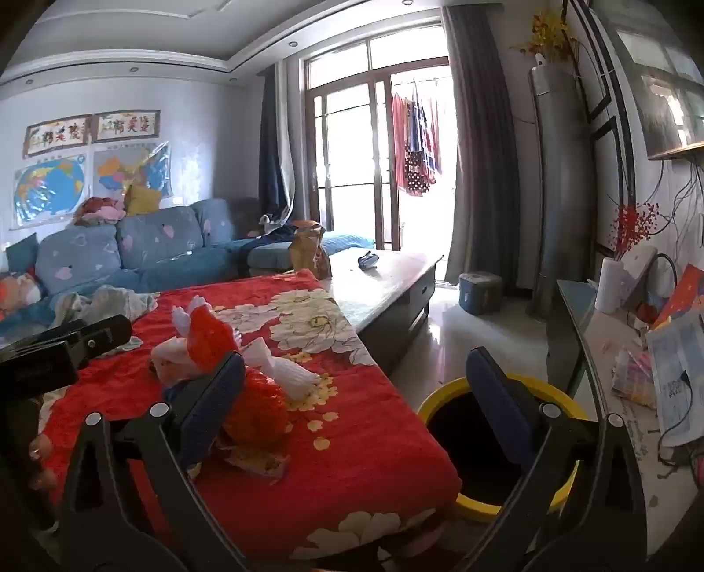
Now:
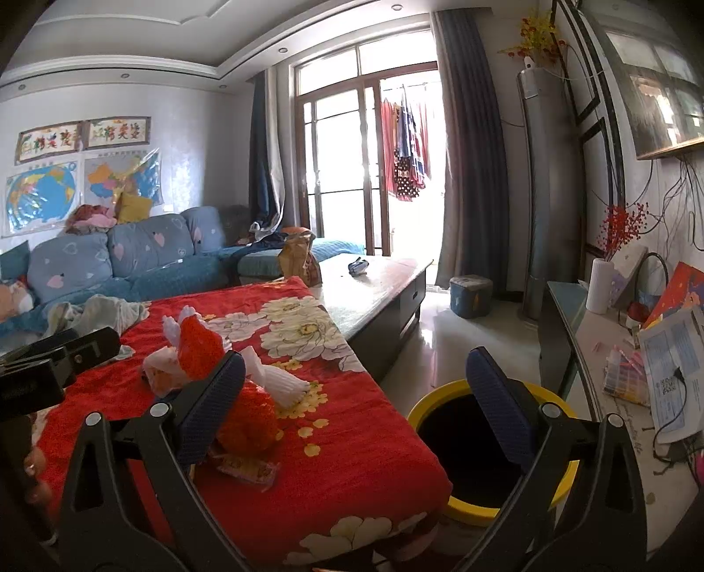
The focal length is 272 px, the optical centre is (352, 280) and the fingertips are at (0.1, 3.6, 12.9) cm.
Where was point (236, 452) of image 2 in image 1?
[245, 445]
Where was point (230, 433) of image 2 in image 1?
[239, 425]
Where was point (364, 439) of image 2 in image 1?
[374, 433]
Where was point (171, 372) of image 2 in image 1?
[180, 362]
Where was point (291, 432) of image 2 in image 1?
[301, 425]
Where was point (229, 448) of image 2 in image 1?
[238, 440]
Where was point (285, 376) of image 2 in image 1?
[295, 368]
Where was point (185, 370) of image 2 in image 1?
[194, 361]
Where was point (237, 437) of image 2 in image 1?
[246, 429]
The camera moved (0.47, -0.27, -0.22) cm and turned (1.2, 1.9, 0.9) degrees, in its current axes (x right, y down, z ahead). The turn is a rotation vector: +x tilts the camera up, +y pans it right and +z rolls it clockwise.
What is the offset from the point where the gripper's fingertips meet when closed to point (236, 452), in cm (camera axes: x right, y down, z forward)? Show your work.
Same point in image 1: (245, 445)
Lens distortion: too large to triangulate
Depth by eye ~ 20.4 cm
Right of the camera ~ -11.0 cm
Down from the camera ~ 16.5 cm
From the fingertips = (right, down, depth) - fingertips = (-11.0, 16.5, 20.4) - (0.1, 3.6, 12.9) = (-11.1, 12.9, 7.5) cm
Is that point where the fingertips would close? no
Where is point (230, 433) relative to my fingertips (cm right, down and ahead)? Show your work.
Same point in image 1: (239, 425)
Lens distortion: too large to triangulate
Depth by eye ~ 20.4 cm
Right of the camera ~ -11.3 cm
Down from the camera ~ 14.2 cm
From the fingertips = (right, down, depth) - fingertips = (-11.3, 14.2, 20.4) - (0.1, 3.6, 12.9) = (-11.4, 10.6, 7.5) cm
Is that point where the fingertips would close? no
